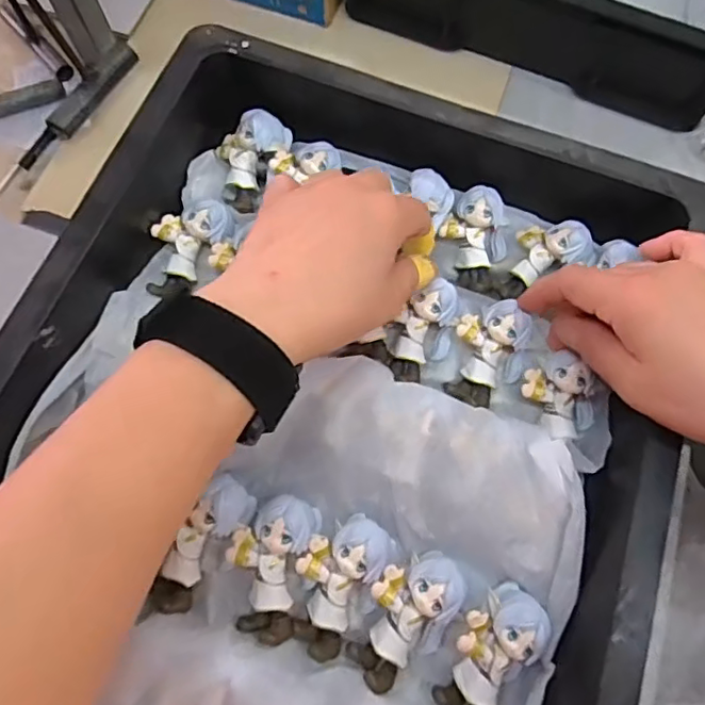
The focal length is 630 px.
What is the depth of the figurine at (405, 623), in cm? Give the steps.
Edges: (461, 573), (363, 679)
True size ~ 6.9 cm
Apparent size = sqrt((461 - 363)**2 + (679 - 573)**2) = 144 px
Distance from the camera = focal length * true size / apparent size = 630 * 6.9 / 144 = 30.2 cm
